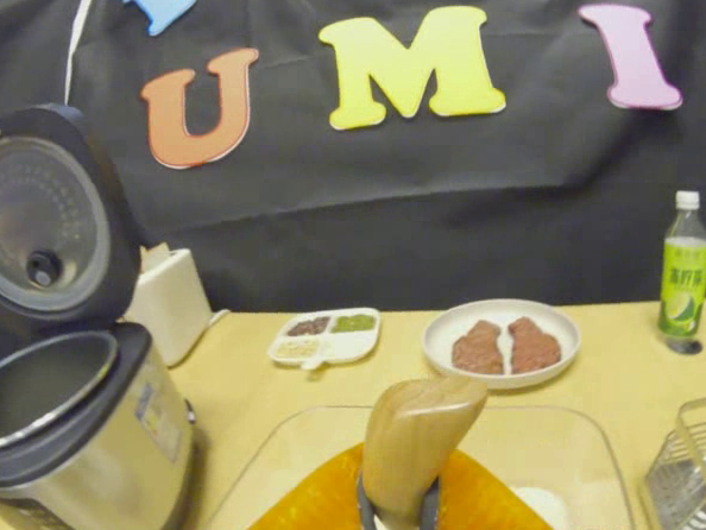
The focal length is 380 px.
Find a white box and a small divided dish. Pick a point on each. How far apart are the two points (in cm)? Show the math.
White box: at (168, 301), depth ≈ 54.5 cm
Small divided dish: at (326, 335), depth ≈ 58.3 cm
Difference in the image plane ≈ 27.1 cm
Depth difference = 58.3 − 54.5 = 3.8 cm
Total distance = √(difference in the image plane² + depth difference²) = √(27.1² + 3.8²) = 27.4 cm
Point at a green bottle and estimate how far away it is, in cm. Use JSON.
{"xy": [682, 269], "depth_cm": 38.6}
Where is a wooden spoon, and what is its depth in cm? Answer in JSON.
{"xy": [418, 428], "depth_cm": 9.7}
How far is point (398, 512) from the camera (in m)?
0.098
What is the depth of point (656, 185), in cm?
62.1
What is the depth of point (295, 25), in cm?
60.9
